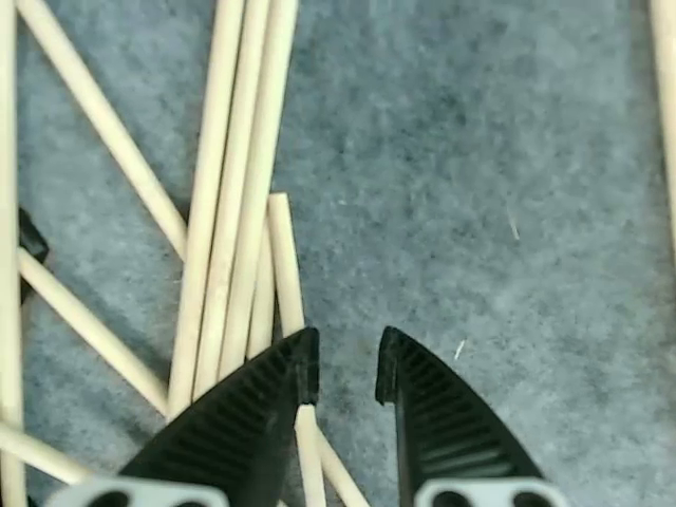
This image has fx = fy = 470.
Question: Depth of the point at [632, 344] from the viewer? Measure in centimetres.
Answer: 12.8 cm

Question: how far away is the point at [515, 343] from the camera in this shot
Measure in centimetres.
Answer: 12.8 cm

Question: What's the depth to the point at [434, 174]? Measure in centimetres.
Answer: 11.7 cm

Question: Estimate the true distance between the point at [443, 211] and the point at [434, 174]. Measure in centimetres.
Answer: 1.0 cm

